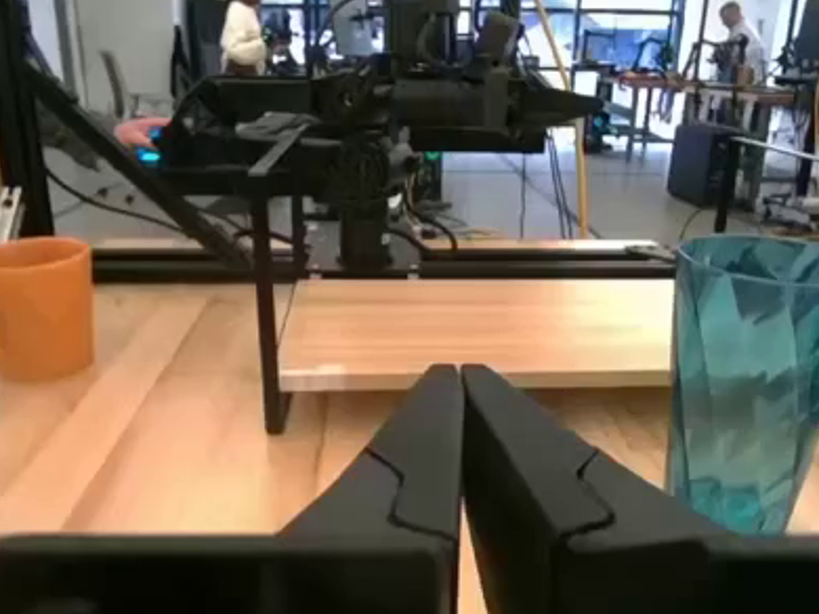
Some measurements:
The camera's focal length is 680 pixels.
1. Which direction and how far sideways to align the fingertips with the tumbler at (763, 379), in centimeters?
16.0 cm to the right.
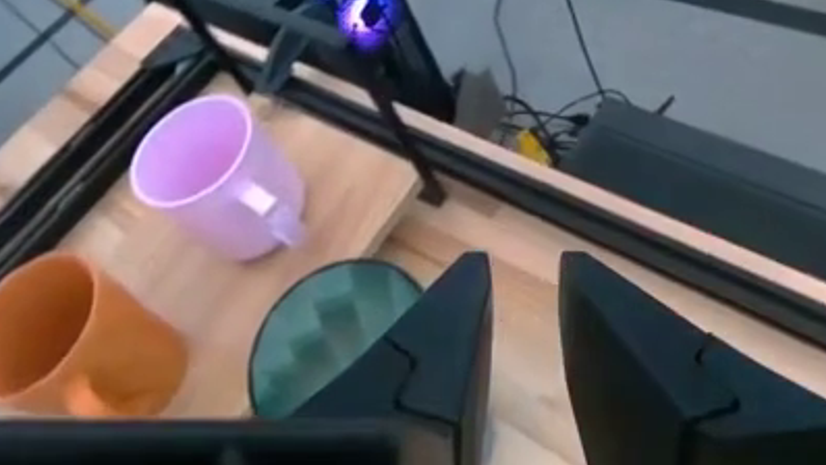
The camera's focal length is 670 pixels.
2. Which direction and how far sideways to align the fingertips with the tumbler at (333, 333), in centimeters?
7.4 cm to the left.
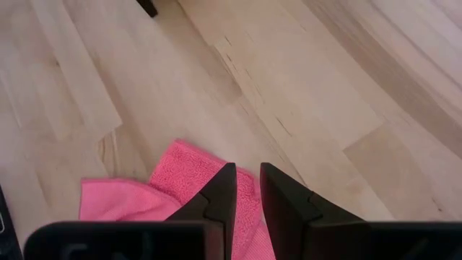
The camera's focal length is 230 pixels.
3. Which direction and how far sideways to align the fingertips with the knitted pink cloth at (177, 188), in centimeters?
6.4 cm to the left.
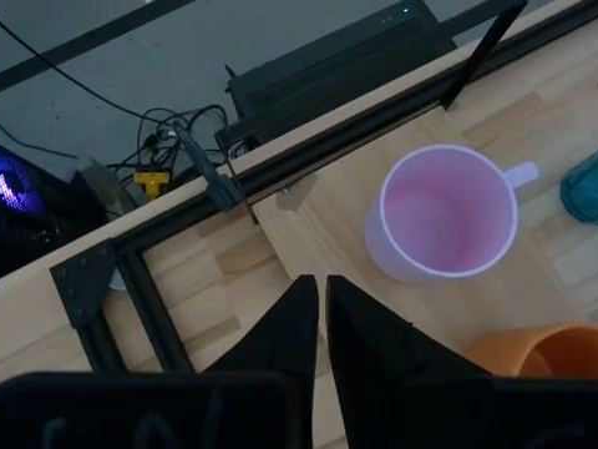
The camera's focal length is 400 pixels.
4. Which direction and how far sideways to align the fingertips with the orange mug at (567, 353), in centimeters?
18.4 cm to the right.
